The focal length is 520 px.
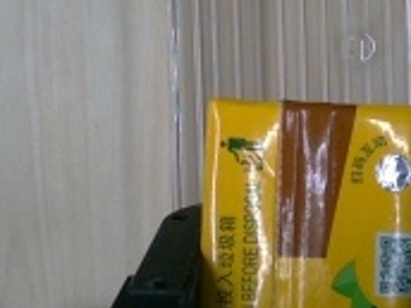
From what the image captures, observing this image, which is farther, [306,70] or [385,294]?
[306,70]

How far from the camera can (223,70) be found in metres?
0.250

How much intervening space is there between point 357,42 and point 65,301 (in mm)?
185

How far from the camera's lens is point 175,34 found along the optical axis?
0.254 metres

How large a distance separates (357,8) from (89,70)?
130mm

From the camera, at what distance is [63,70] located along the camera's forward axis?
0.842 ft

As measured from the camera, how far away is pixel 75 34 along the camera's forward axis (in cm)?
25.8

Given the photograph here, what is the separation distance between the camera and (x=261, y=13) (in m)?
0.251

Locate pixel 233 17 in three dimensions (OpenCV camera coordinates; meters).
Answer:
(0.014, -0.064, 0.252)

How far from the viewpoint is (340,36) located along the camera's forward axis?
247mm

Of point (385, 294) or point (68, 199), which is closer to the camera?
point (385, 294)

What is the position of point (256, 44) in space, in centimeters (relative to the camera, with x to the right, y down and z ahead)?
(2.5, -5.1, 25.0)

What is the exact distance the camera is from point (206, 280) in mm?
70

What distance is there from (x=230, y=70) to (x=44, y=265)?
0.128m

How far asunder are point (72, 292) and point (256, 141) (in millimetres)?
203

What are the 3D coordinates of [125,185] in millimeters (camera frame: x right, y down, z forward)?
(-37, 15, 250)

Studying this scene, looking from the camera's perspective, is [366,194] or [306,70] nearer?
[366,194]

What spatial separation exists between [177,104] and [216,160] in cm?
18.2

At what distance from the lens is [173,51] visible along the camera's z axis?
0.831 feet

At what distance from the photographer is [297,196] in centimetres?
6.9
